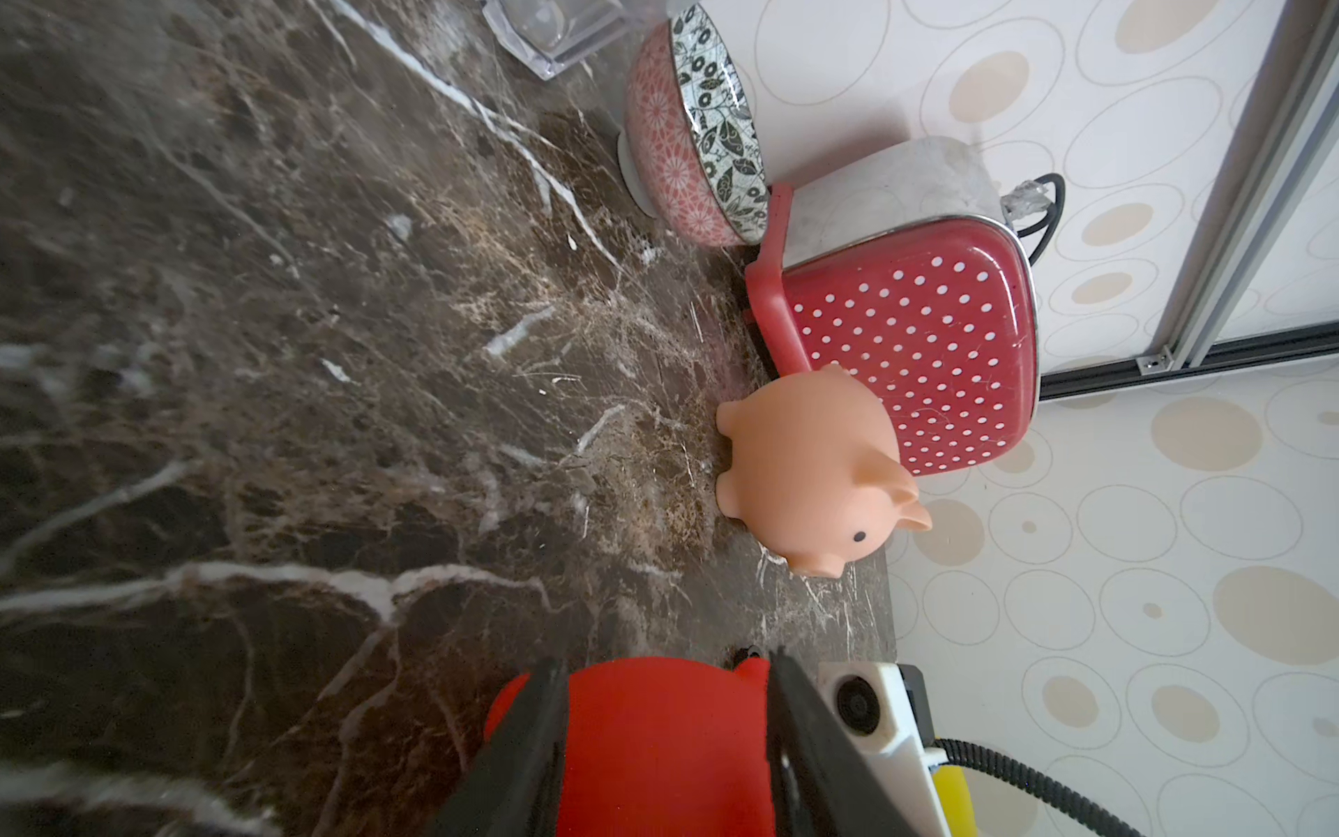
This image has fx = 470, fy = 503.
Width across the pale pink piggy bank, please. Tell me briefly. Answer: I'd estimate 109 mm.
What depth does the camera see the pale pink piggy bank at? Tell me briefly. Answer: Estimated at 258 mm.
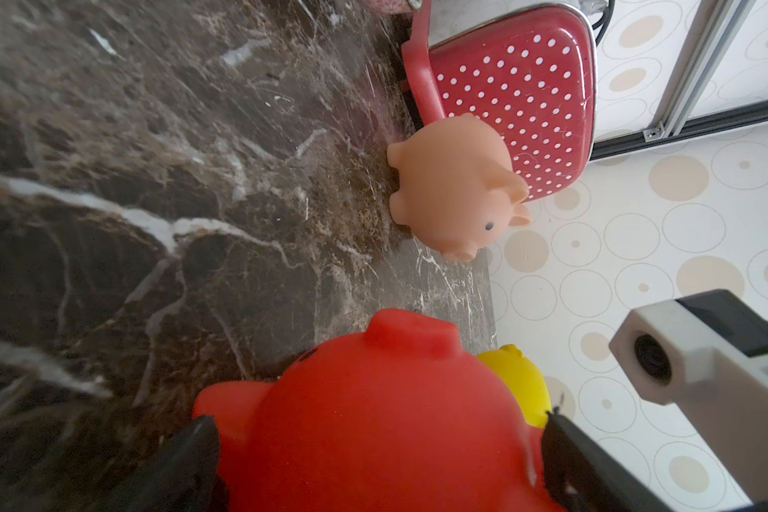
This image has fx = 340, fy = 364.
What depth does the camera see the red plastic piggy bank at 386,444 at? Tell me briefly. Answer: Estimated at 81 mm.
